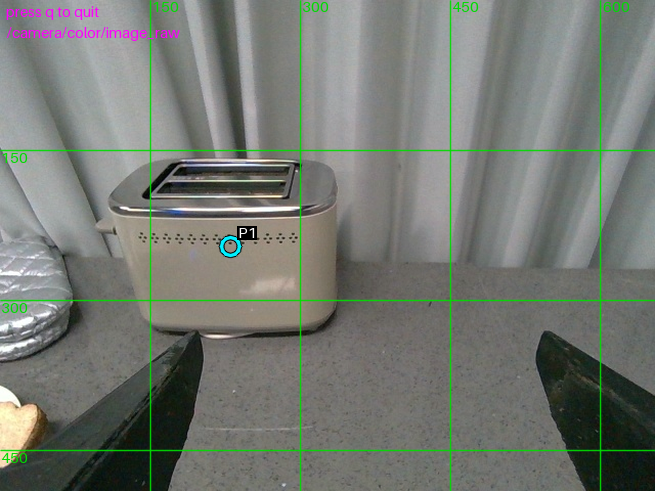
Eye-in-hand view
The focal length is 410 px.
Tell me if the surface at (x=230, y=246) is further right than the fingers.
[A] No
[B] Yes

A

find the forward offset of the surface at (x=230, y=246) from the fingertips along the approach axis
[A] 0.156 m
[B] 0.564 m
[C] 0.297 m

C

